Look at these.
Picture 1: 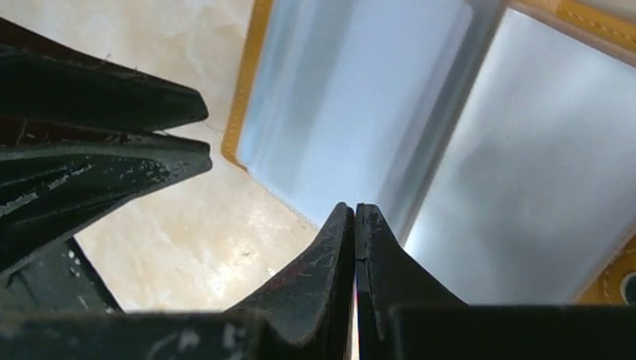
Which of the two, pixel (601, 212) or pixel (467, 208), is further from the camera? pixel (467, 208)
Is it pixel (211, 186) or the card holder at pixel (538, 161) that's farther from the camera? pixel (211, 186)
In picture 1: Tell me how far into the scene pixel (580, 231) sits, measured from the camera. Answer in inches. 5.0 inches
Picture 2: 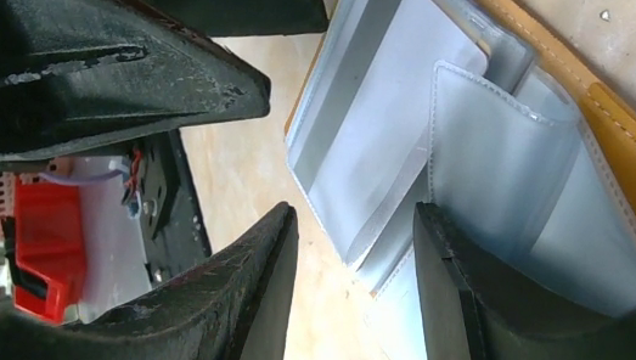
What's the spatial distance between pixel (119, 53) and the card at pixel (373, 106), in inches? 2.8 inches
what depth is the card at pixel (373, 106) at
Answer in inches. 6.2 inches
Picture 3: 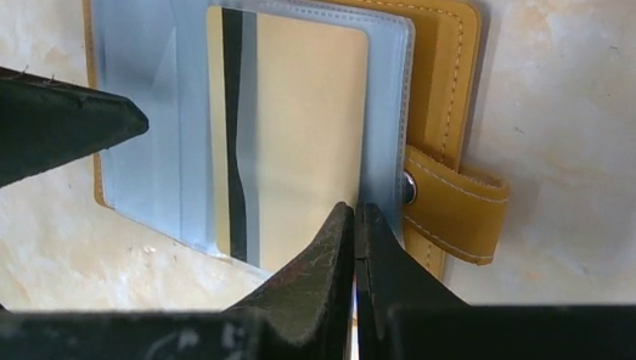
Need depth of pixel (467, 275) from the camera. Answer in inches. 5.7 inches
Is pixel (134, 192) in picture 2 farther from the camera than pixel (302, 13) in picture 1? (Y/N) Y
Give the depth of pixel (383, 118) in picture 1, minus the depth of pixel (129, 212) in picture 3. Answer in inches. -2.7 inches
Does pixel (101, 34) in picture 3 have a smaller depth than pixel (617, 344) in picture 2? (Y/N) N
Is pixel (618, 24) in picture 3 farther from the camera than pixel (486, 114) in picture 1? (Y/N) N
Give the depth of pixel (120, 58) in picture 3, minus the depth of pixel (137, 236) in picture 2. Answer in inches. -11.6 inches
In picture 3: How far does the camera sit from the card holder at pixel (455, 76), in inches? 5.0 inches
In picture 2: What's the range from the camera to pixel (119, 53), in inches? 5.7 inches
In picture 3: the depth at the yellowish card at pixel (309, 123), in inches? 5.9 inches
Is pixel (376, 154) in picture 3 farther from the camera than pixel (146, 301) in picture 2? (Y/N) Y
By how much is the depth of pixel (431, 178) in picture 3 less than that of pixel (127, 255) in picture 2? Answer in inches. 15.4 inches
